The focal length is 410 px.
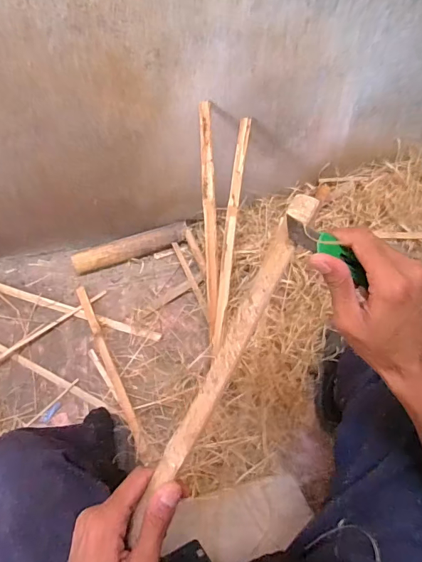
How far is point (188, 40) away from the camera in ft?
2.524

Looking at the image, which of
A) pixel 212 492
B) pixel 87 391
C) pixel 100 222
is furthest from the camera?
pixel 100 222

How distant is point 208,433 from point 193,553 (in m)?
0.299

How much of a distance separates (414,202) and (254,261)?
46.0 cm

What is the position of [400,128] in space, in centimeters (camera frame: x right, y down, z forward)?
(48.8, -39.4, 104.4)

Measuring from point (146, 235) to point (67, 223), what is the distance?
0.222 m

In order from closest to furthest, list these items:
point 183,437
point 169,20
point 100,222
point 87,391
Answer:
point 183,437 < point 169,20 < point 87,391 < point 100,222

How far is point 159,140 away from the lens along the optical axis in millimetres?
961

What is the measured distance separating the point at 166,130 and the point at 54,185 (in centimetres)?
31.2

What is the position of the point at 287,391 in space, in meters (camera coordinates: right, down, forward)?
(0.173, 0.250, 0.919)

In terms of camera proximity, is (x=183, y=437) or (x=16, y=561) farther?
(x=16, y=561)

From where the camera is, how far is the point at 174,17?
72.9 centimetres

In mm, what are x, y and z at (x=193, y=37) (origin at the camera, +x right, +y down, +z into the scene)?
(-32, -458, 764)

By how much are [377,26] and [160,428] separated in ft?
3.208

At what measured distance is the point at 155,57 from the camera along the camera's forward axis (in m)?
0.785

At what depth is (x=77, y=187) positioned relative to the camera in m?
1.035

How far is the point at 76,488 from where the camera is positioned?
49.1 centimetres

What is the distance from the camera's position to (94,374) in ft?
3.468

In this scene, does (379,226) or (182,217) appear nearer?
(379,226)

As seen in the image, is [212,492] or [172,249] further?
[172,249]

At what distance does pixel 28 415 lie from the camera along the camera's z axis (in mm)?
1004

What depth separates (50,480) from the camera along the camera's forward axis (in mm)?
464

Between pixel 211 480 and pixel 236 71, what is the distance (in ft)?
2.764
